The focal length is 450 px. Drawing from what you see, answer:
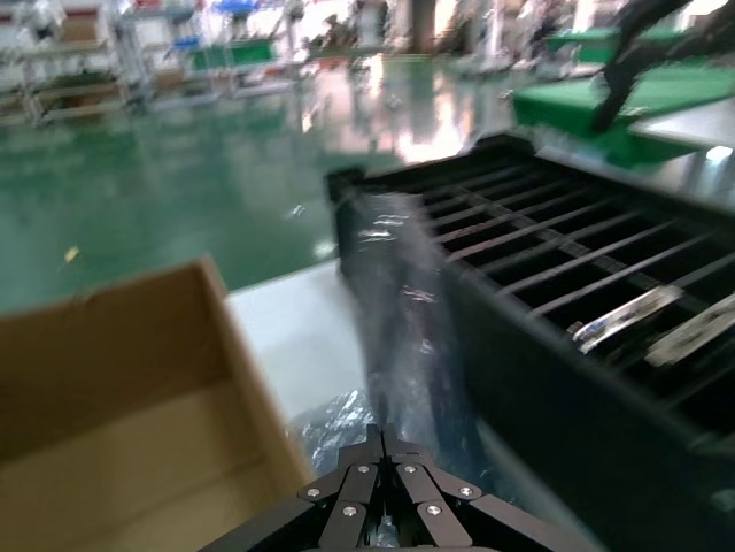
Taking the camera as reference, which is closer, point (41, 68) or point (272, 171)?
point (272, 171)

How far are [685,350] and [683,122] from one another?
1366 millimetres

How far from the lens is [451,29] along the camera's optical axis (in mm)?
6294

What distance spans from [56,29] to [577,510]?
6.64 m

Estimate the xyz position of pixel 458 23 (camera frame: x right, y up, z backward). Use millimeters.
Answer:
(1307, 3467, -6198)

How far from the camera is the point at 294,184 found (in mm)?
3339

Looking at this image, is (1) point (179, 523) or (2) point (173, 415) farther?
(2) point (173, 415)

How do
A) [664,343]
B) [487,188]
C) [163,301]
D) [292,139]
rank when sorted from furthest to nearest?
[292,139] > [487,188] > [163,301] > [664,343]

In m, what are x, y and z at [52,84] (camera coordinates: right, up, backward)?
(-3.595, 2.180, -5.130)

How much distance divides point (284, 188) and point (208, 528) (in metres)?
3.09

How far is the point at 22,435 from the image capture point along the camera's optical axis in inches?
16.81

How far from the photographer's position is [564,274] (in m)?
0.44

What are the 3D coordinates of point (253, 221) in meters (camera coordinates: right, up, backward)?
(-0.709, 0.335, -2.874)

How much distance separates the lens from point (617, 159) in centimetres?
148.4

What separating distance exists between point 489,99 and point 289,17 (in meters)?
2.99

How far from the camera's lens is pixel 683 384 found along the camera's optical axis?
319 millimetres

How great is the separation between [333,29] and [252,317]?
464.6 centimetres

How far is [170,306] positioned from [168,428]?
0.418 feet

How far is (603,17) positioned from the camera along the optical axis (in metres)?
5.24

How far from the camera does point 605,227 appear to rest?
1.670 feet

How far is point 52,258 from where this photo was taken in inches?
102.17

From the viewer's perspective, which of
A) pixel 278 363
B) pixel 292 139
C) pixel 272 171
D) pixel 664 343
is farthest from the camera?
pixel 292 139

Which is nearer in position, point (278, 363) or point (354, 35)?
point (278, 363)
